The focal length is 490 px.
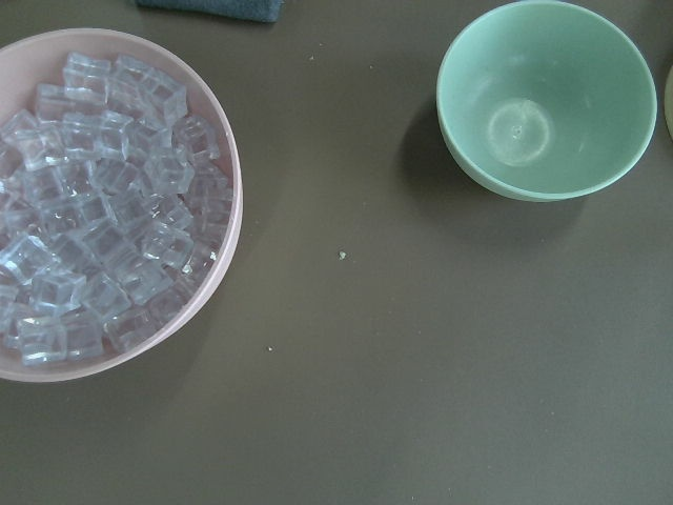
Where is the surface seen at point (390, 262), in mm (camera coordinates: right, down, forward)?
(38, 8, 345)

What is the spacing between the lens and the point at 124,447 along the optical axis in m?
0.329

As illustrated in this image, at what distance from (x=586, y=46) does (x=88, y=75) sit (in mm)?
321

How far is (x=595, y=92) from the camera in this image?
1.080ft

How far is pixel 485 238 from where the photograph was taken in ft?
1.133

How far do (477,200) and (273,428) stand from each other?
21.4 centimetres

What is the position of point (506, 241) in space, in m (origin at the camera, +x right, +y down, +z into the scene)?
(0.119, -0.007, 0.344)

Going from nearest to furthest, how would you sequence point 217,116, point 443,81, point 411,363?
point 217,116
point 443,81
point 411,363

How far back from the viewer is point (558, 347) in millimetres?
329

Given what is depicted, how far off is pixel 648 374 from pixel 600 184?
0.443ft

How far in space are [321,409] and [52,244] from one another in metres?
0.203

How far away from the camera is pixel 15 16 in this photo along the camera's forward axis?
0.401m

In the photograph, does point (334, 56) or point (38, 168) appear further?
point (334, 56)

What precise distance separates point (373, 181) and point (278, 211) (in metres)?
0.074

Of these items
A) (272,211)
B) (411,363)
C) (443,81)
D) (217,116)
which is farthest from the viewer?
(272,211)

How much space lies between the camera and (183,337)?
13.47 inches

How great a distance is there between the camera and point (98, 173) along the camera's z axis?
316mm

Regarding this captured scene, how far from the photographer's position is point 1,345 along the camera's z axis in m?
0.278

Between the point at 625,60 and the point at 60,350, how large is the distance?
0.389m

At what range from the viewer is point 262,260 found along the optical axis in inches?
13.78

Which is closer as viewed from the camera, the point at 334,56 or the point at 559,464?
the point at 559,464

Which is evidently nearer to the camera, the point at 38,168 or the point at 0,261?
the point at 0,261

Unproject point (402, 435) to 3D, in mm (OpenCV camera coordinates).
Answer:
(43, 122, 323)
